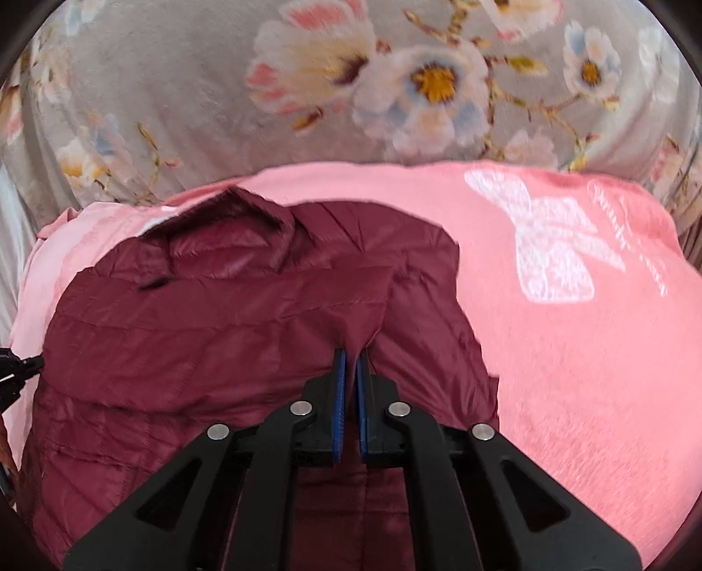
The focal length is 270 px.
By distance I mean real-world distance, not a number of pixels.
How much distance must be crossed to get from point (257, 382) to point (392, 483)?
0.322 ft

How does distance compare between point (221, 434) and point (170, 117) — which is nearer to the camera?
point (221, 434)

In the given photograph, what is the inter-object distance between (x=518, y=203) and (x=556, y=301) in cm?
18.8

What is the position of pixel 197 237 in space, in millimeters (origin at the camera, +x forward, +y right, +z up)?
(310, -201, 61)

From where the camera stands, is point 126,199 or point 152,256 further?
point 126,199

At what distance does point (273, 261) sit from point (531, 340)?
24.1 cm

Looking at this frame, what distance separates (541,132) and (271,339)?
1.676 ft

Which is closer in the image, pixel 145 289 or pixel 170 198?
pixel 145 289

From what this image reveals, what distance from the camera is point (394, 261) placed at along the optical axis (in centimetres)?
21.8

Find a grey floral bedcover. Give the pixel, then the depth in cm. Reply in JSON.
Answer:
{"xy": [351, 88], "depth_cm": 29.9}

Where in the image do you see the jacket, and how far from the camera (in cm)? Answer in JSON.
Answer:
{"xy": [198, 316], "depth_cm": 20.4}

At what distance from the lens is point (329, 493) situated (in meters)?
0.12

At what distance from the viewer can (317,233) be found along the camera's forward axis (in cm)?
26.6

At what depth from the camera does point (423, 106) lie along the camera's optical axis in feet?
1.07

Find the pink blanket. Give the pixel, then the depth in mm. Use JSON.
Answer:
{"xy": [571, 330], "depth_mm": 183}

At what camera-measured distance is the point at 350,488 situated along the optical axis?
118 mm

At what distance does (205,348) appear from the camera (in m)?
0.17

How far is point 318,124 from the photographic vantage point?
350 millimetres

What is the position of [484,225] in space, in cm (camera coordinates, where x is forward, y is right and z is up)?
(29.3, 16.0, 7.2)

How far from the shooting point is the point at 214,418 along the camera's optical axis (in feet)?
0.46
